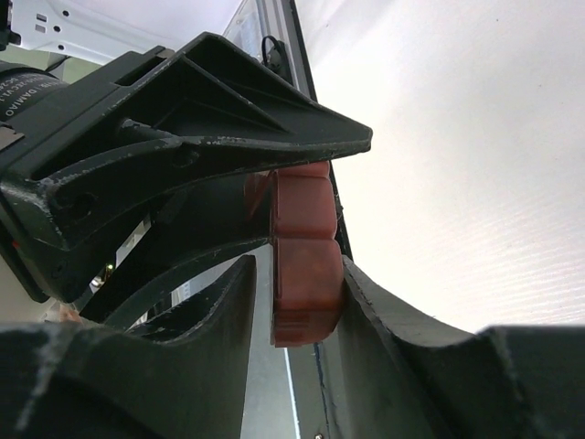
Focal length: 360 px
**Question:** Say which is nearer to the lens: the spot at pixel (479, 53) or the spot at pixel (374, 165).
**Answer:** The spot at pixel (479, 53).

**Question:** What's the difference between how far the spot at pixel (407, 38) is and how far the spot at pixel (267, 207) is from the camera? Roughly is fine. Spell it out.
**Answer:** Twenty-two centimetres.

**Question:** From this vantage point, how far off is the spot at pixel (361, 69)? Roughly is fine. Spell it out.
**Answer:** Forty-four centimetres.

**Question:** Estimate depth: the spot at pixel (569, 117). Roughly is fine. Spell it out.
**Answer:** Twenty-six centimetres.

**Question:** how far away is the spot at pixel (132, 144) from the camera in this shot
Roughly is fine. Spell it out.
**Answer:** Eleven centimetres.

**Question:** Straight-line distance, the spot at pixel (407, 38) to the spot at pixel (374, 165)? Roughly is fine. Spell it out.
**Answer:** Fourteen centimetres.

